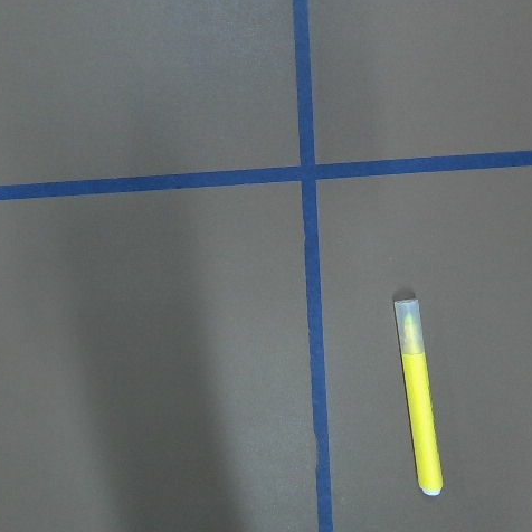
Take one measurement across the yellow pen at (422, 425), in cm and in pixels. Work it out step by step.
Real size ≈ 13.4 cm
Edge pixels: (405, 299), (432, 495)
Size in pixels = sqrt((432 - 405)^2 + (495 - 299)^2) = 198 px
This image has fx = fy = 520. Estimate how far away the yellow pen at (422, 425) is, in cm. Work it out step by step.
Distance from the camera = focal length * real size / size in pixels = 520 * 13.4 / 198 = 35.2 cm
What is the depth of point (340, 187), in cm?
35.3
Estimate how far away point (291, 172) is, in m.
0.35
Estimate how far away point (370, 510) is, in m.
0.36
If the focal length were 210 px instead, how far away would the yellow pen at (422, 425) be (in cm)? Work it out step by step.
Distance from the camera = focal length * real size / size in pixels = 210 * 13.4 / 198 = 14.2 cm
